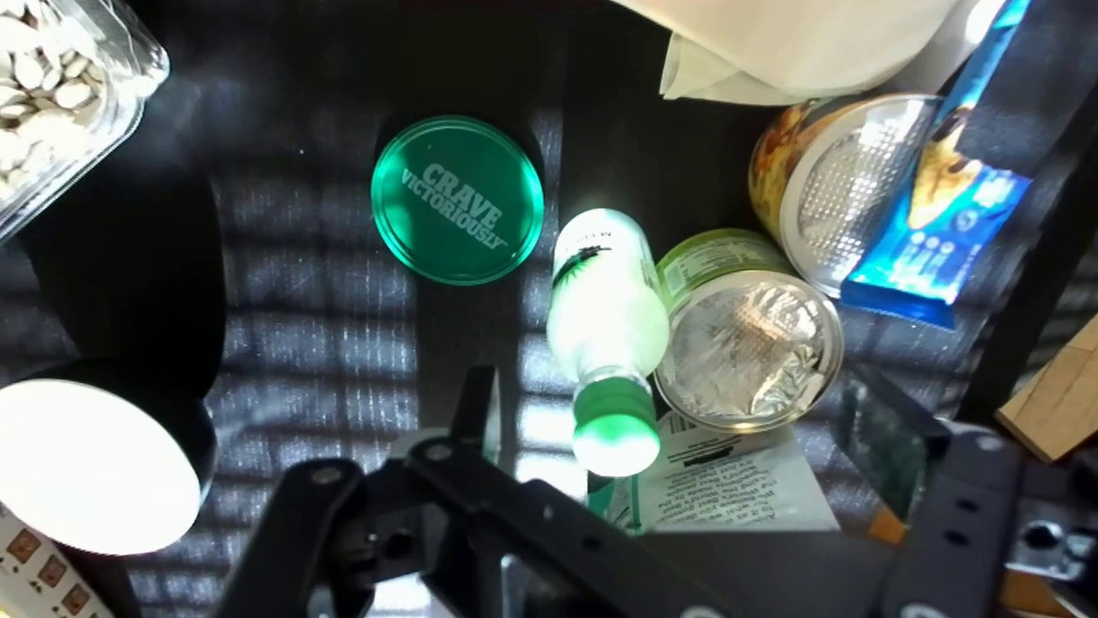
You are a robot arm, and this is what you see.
* **true width of the green lid at (455, 191):** 87 mm
* **the green lid at (455, 191) or the blue wrapper nearer camera:** the blue wrapper
